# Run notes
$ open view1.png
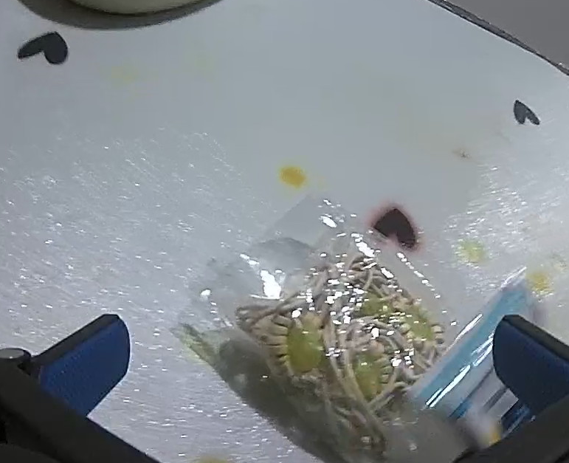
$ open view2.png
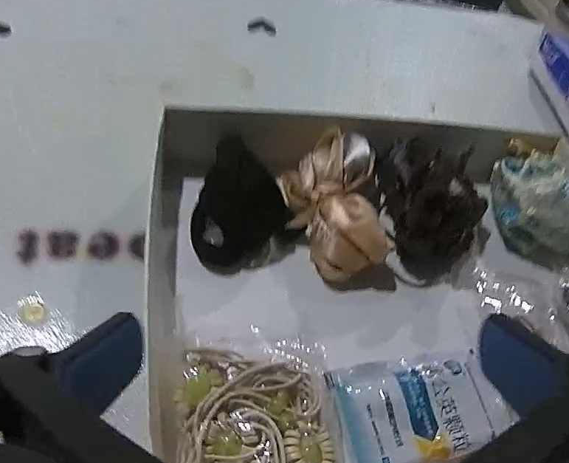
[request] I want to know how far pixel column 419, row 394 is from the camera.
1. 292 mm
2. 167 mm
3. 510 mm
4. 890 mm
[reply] 1.
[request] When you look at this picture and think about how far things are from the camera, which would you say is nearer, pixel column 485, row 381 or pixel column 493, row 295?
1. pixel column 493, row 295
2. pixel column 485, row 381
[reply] 2.
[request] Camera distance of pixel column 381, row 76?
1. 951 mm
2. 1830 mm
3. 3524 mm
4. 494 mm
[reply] 4.
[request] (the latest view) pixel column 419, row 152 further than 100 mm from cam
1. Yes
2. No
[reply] 1.
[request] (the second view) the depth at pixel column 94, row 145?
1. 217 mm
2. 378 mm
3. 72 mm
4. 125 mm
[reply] 2.
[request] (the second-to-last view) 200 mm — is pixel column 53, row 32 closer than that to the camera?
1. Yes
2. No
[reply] 2.
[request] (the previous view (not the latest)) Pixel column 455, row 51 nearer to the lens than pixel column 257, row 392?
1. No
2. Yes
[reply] 1.
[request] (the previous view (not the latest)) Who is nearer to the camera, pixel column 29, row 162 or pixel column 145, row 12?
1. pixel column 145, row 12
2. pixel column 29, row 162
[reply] 2.
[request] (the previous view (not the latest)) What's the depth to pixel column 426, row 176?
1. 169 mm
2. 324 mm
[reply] 2.
